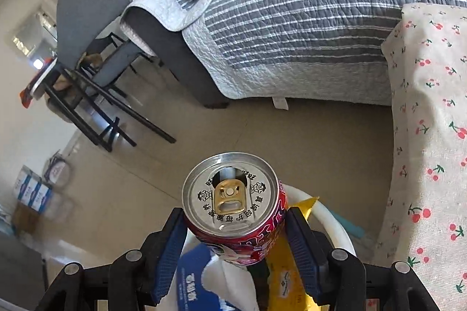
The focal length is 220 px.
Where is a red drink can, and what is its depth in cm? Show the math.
Location: (234, 196)
Endpoints: (203, 242), (269, 165)
Size in pixels = sqrt((269 - 203)**2 + (242 - 165)**2) = 101 px
Physical size ~ 4.9 cm
Depth = focal length * physical size / size in pixels = 220 * 4.9 / 101 = 10.7 cm
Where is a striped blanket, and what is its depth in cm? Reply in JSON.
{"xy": [300, 27], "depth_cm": 35.9}
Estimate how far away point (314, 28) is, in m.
0.34
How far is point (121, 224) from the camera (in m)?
0.82
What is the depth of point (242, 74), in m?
0.56
